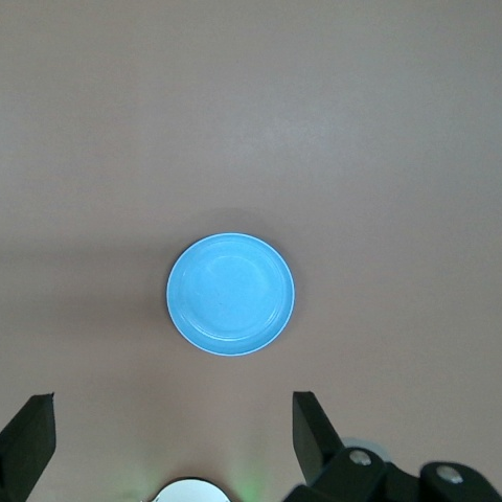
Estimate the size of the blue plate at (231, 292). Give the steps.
Actual span ≈ 19.8 cm
Edges: (166, 294), (294, 294)
Span in pixels = 294 - 166 = 128 px
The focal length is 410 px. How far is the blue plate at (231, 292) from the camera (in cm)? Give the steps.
Distance = focal length * actual span / span in pixels = 410 * 19.8 / 128 = 63.4 cm
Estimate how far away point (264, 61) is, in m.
0.59
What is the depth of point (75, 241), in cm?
64.8
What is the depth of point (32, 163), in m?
0.63
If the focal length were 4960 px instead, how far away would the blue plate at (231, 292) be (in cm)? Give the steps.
Distance = focal length * actual span / span in pixels = 4960 * 19.8 / 128 = 767.2 cm
